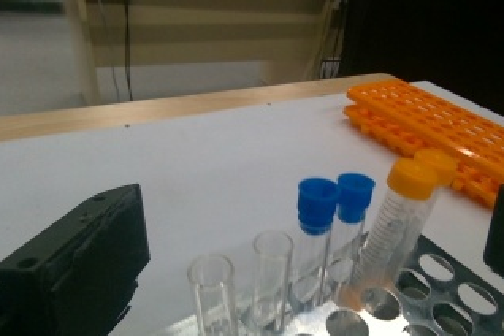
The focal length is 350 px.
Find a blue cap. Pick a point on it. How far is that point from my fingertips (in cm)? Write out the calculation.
Where the fingertips would meet: at (309, 196), depth ≈ 11.2 cm
Blue cap: at (357, 184), depth ≈ 14.9 cm
Forward = object depth − fingertip depth = 14.9 − 11.2 = 3.7 cm
Right of the fingertips ≈ 2.4 cm
Down from the fingertips ≈ -0.4 cm
Total distance = √(forward² + right² + down²) = √(3.7² + 2.4² + (-0.4)²) = 4.4 cm
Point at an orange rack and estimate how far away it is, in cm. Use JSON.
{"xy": [398, 114], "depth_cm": 42.2}
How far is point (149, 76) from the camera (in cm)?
218.5
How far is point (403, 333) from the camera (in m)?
0.149
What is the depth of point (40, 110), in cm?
173.0
